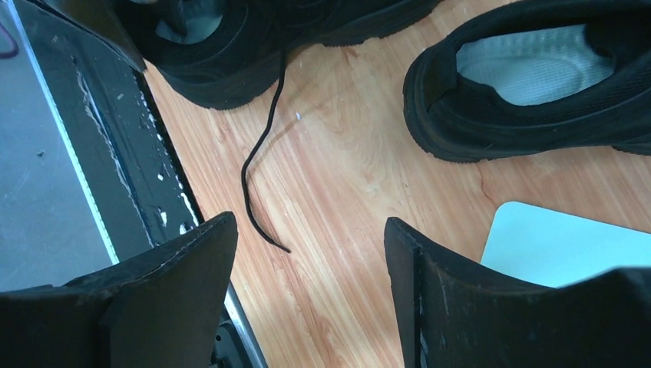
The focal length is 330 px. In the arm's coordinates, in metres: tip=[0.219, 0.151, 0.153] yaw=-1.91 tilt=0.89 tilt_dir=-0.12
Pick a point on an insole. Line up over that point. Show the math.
Insole: pixel (539, 65)
Where the gripper would land: (360, 199)
Gap right in the picture: about 0.121 m
Gap up in the picture: about 0.088 m
Picture right, in the arm's axes = (cos(yaw), sin(yaw)) = (cos(-1.91), sin(-1.91)) = (-0.333, -0.943)
Picture up, in the arm's axes = (-sin(yaw), cos(yaw)) = (0.943, -0.333)
Move = gap right * picture right + gap up * picture up = 0.121 * (-0.333, -0.943) + 0.088 * (0.943, -0.333) = (0.043, -0.143) m
Target = tip + move = (0.219, 0.151) + (0.043, -0.143) = (0.262, 0.008) m
Distance to move = sqrt(0.043^2 + (-0.143)^2) = 0.149 m
Already lined up (within 0.02 m)? 0.149 >= 0.02, so no
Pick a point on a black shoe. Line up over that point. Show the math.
Black shoe: pixel (220, 69)
Where the gripper would land: (360, 199)
Gap right in the picture: about -0.093 m
Gap up in the picture: about 0.100 m
Picture right, in the arm's axes = (cos(yaw), sin(yaw)) = (cos(-1.91), sin(-1.91)) = (-0.333, -0.943)
Picture up, in the arm's axes = (-sin(yaw), cos(yaw)) = (0.943, -0.333)
Move = gap right * picture right + gap up * picture up = -0.093 * (-0.333, -0.943) + 0.100 * (0.943, -0.333) = (0.125, 0.054) m
Target = tip + move = (0.219, 0.151) + (0.125, 0.054) = (0.344, 0.205) m
Distance to move = sqrt(0.125^2 + 0.054^2) = 0.136 m
Already lined up (within 0.02 m)? 0.136 >= 0.02, so no
